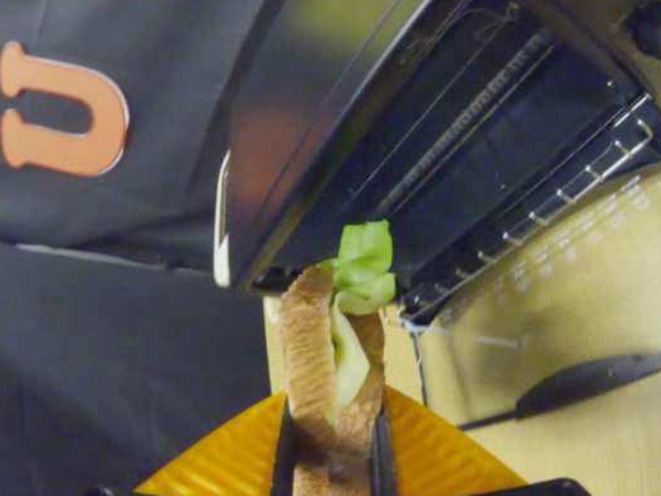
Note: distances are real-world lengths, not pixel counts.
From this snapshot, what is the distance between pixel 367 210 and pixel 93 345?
33.52 inches

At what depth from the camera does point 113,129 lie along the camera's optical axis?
64.3 centimetres

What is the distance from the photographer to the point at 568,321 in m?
0.26

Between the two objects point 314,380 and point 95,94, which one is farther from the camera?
point 95,94

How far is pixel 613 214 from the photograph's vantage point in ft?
0.76

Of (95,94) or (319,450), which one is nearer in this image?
(319,450)

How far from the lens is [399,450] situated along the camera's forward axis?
96 millimetres

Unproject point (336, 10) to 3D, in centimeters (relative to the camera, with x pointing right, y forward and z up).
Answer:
(0.3, 21.0, 16.5)

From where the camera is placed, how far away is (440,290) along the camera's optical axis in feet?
1.06

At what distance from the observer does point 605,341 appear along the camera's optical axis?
0.23 meters

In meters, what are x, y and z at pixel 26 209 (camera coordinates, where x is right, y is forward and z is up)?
(-0.705, 0.748, 0.092)

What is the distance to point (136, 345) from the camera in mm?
926

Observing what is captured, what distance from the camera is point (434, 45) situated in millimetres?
159

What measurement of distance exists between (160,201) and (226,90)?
30.5 cm

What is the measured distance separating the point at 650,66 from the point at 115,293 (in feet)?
3.58

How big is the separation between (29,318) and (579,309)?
1.07m

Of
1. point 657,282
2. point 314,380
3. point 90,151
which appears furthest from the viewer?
point 90,151

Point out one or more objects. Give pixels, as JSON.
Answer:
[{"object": "open oven", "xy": [473, 83]}]
